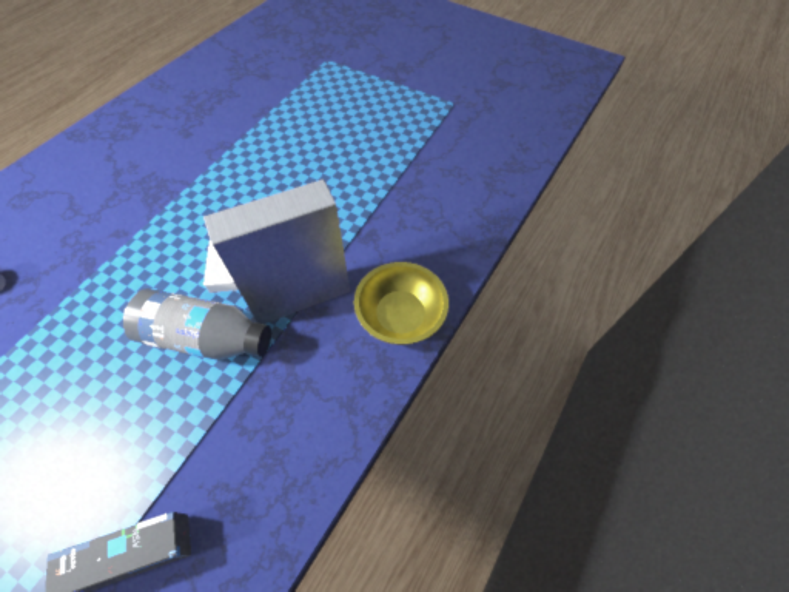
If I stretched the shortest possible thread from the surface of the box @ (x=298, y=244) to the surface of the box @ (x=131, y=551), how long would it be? 0.173m
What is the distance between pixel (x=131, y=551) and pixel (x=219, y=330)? 0.172m
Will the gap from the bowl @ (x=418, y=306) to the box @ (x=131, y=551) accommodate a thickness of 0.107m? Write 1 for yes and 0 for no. 1
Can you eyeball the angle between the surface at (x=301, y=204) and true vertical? 89 deg
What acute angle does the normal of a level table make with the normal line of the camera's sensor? 31 deg
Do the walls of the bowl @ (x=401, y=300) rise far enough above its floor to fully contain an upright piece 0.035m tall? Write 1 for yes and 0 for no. 0
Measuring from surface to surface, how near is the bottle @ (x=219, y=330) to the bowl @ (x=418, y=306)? 0.081m
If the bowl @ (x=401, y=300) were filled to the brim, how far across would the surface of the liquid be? 0.083m
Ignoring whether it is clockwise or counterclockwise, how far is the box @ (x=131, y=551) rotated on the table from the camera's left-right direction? 18 deg
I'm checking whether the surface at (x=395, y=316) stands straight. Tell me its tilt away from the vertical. 90 deg
